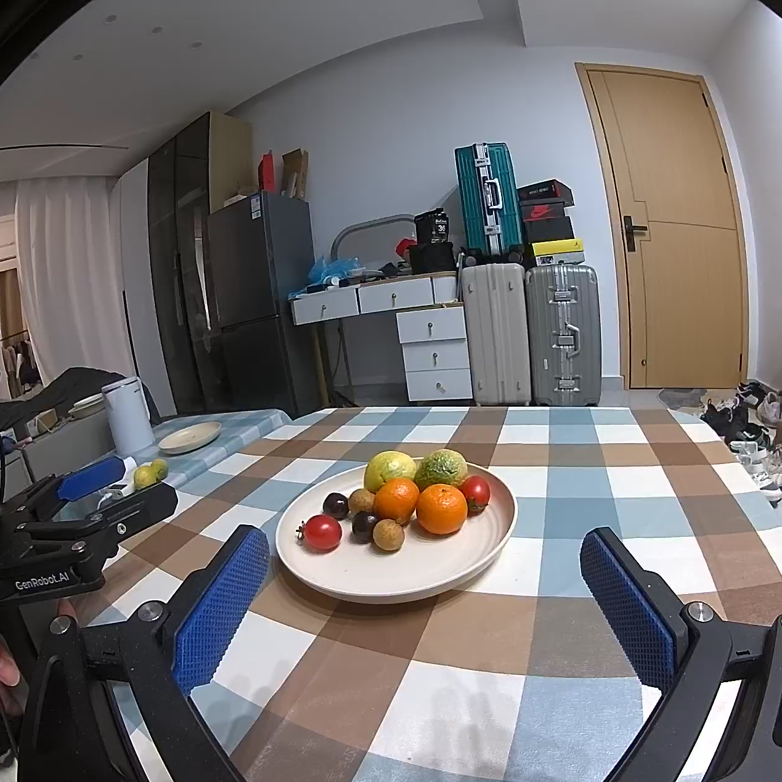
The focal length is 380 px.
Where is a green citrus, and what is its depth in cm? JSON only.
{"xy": [440, 469], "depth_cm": 34.1}
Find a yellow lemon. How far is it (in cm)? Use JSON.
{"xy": [389, 470], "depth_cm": 34.9}
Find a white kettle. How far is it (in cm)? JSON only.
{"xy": [127, 415], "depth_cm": 91.7}
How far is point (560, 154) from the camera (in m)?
1.964
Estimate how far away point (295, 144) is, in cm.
227.0
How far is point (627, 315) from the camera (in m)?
2.240
